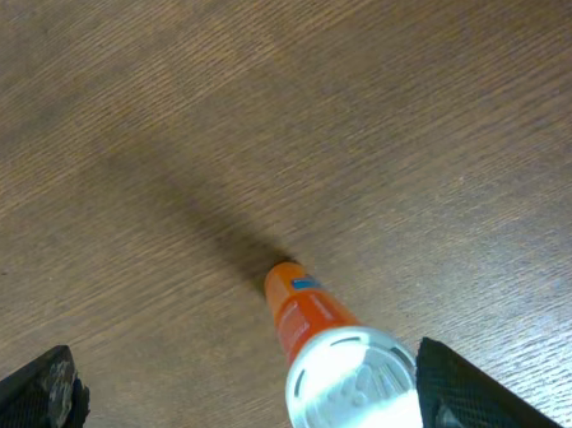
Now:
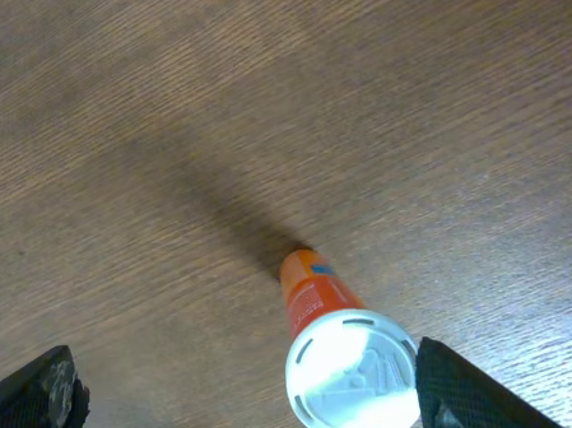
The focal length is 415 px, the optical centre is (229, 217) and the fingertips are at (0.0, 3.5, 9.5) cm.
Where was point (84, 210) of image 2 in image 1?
[65, 228]
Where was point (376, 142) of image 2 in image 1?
[352, 149]
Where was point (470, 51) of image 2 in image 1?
[440, 57]
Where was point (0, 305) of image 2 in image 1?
out of view
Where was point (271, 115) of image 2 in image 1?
[248, 126]
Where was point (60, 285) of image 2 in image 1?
[44, 305]
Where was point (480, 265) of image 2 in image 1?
[460, 267]
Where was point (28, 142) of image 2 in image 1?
[7, 162]
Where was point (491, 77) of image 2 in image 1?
[461, 81]
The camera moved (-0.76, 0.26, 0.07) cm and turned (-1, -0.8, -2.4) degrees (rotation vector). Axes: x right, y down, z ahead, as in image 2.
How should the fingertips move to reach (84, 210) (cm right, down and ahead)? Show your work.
In image 1: (65, 228)
Lens distortion: small, but the parallax is too slight for a reliable depth
Depth ≈ 25.2 cm
Right of the camera = (x - centre x) × depth / focal length = (84 - 229) × 25.2 / 415 = -8.8 cm
Down from the camera = (y - centre y) × depth / focal length = (210 - 217) × 25.2 / 415 = -0.4 cm
Offset = (right, down, depth) - fingertips = (-8.8, -0.4, 25.2) - (0.0, 3.5, 9.5) = (-8.8, -3.9, 15.7) cm
Between the fingers? no
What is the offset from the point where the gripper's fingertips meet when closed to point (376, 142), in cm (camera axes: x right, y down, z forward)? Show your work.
In image 1: (352, 149)
Lens distortion: small
Corrected for the turn = (352, 149) rotated by (1, 0.8, 2.4) degrees = (362, 147)
Shift in x = 362 - 376 = -14 px
Pixels from centre = 362 - 229 = 133 px
Depth = (focal length × move right - pixels from centre × move ahead) / shift = (415 × (-0.76) - 133 × 0.07) / (-14) = (-315.4 - 9.31) / (-14) = -324.71 / (-14) = 23.2 cm
Right of the camera = (x - centre x) × depth / focal length = (376 - 229) × 23.2 / 415 = 8.2 cm
Down from the camera = (y - centre y) × depth / focal length = (142 - 217) × 23.2 / 415 = -4.2 cm
Offset = (right, down, depth) - fingertips = (8.2, -4.2, 23.2) - (0.0, 3.5, 9.5) = (8.2, -7.7, 13.7) cm
Between the fingers? no
